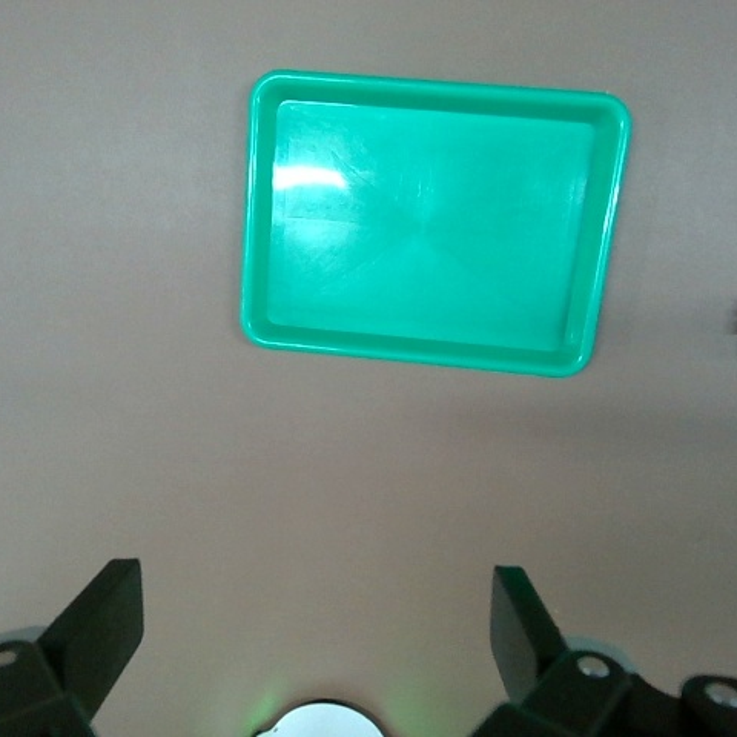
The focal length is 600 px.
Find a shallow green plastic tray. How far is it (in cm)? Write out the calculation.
Location: (430, 226)
Endpoints: (247, 211), (610, 237)
Apparent span = sqrt((610 - 247)^2 + (237 - 211)^2) = 364 px
Physical span: about 33.3 cm
Distance = focal length * physical span / apparent span = 600 * 33.3 / 364 = 54.9 cm
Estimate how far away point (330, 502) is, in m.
0.637
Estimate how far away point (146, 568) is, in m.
0.673
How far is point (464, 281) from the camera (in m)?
0.575
